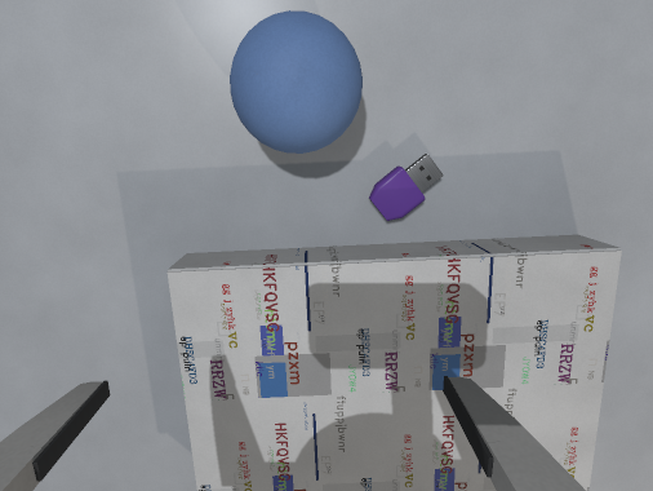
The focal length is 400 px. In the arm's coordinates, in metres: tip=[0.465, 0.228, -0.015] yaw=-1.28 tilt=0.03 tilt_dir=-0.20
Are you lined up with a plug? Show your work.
Plug: pixel (404, 188)
Going straight down, the gripper lands at: (290, 283)
Error right in the picture ≈ 0.049 m
Error up in the picture ≈ 0.036 m
Picture right, in the arm's axes = (cos(yaw), sin(yaw)) = (cos(-1.28), sin(-1.28)) = (0.287, -0.958)
Picture up, in the arm's axes = (-sin(yaw), cos(yaw)) = (0.958, 0.287)
Move = error right × picture right + error up × picture up = 0.049 × (0.287, -0.958) + 0.036 × (0.958, 0.287) = (0.049, -0.037) m
Target = tip + move = (0.465, 0.228) + (0.049, -0.037) = (0.514, 0.191) m
Length of the move = √(0.049² + (-0.037)²) = 0.061 m
Lined up (within 0.02 m)? 0.061 ≥ 0.02, so no
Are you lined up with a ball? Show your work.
Ball: pixel (296, 82)
Going straight down, the gripper lands at: (290, 283)
Error right in the picture ≈ 0.005 m
Error up in the picture ≈ 0.074 m
Picture right, in the arm's axes = (cos(yaw), sin(yaw)) = (cos(-1.28), sin(-1.28)) = (0.287, -0.958)
Picture up, in the arm's axes = (-sin(yaw), cos(yaw)) = (0.958, 0.287)
Move = error right × picture right + error up × picture up = 0.005 × (0.287, -0.958) + 0.074 × (0.958, 0.287) = (0.072, 0.016) m
Target = tip + move = (0.465, 0.228) + (0.072, 0.016) = (0.537, 0.244) m
Length of the move = √(0.072² + 0.016²) = 0.074 m
Lined up (within 0.02 m)? 0.074 ≥ 0.02, so no
